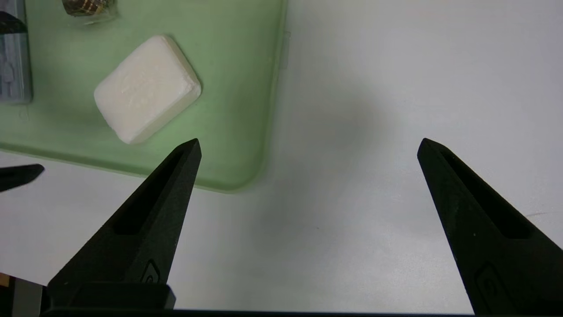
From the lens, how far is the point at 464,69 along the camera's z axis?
207mm

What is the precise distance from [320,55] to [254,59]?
0.056m

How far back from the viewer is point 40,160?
0.981 ft

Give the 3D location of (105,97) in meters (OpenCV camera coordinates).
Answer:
(-0.153, -0.054, 0.242)

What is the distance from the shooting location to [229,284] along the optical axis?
0.257 metres

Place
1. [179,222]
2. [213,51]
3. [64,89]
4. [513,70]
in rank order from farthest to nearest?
[64,89], [213,51], [513,70], [179,222]

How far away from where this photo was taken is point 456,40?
207mm

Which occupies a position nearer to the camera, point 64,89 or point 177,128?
point 177,128

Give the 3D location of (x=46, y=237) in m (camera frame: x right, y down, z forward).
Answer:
(-0.255, 0.083, 0.303)

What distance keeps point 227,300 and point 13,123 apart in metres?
0.295

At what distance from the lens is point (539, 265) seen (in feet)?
0.212

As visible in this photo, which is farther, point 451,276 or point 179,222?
point 451,276

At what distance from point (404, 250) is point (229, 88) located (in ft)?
0.640

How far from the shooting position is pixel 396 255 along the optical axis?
0.733 ft

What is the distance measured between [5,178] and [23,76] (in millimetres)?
202

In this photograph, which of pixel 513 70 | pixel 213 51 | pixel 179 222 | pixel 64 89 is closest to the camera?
pixel 179 222

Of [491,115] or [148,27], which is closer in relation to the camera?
[491,115]

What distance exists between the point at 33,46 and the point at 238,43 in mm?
226

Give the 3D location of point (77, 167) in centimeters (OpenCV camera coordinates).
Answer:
(-21.0, 0.7, 28.8)

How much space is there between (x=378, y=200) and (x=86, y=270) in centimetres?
20.1

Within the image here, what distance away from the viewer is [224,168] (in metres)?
0.251

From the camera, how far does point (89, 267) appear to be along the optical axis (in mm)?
63

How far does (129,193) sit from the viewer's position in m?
0.276
